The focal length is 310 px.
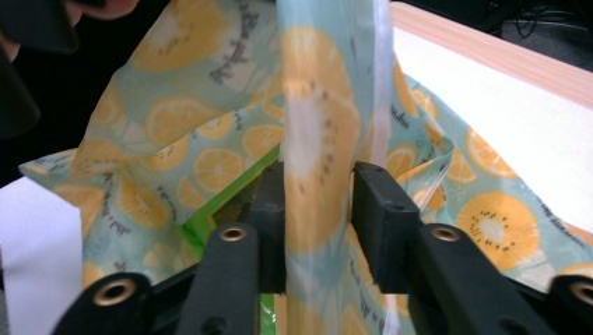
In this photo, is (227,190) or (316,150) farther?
(227,190)

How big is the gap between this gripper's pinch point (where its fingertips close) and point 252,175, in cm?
13.9

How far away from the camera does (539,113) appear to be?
29.5 cm

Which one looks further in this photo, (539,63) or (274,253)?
(539,63)

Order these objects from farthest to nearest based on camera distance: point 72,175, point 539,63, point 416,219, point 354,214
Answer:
point 539,63 → point 72,175 → point 354,214 → point 416,219

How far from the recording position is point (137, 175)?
0.239 m

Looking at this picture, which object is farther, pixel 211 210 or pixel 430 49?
pixel 430 49

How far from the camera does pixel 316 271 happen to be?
0.078 m

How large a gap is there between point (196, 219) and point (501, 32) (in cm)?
177.1

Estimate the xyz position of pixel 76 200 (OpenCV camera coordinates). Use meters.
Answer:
(-0.169, 0.026, 0.232)

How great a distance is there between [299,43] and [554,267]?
21.4cm

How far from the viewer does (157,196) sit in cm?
24.0

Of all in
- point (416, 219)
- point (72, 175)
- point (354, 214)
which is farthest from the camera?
point (72, 175)

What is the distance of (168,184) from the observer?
0.245 metres

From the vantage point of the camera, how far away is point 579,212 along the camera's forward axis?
23.1 cm

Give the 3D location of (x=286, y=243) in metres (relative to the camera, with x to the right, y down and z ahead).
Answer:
(-0.003, 0.020, 0.078)

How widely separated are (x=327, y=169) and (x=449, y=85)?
31.2 centimetres

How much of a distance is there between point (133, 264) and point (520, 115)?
365 mm

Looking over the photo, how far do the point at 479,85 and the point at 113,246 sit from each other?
0.377 metres

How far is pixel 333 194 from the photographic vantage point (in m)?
0.082

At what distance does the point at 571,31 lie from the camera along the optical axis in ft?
4.658

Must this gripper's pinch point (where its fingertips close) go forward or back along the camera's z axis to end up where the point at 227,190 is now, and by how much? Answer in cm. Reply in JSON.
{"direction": "forward", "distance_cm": 12.7}

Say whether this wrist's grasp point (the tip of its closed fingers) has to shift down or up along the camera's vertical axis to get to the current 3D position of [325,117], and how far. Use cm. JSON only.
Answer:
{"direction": "up", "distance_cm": 1.9}

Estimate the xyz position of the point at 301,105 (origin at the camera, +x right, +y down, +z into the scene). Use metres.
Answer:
(0.001, -0.015, 0.075)

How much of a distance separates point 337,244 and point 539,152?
276mm

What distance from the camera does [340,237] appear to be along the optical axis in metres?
0.086

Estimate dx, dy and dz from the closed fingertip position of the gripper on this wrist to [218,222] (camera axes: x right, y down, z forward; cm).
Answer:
(-6.9, 3.7, 12.4)
